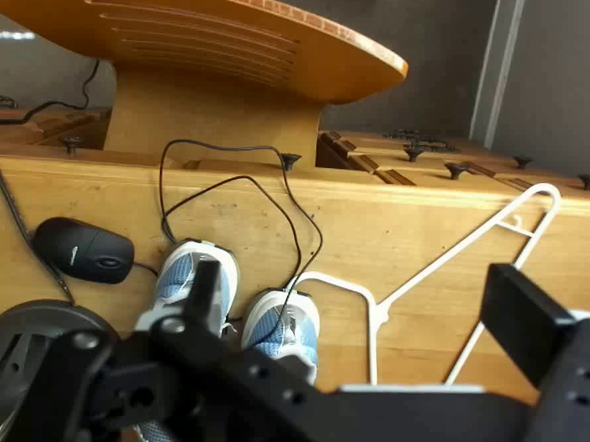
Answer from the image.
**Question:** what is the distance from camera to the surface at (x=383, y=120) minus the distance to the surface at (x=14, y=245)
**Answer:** 30.4 in

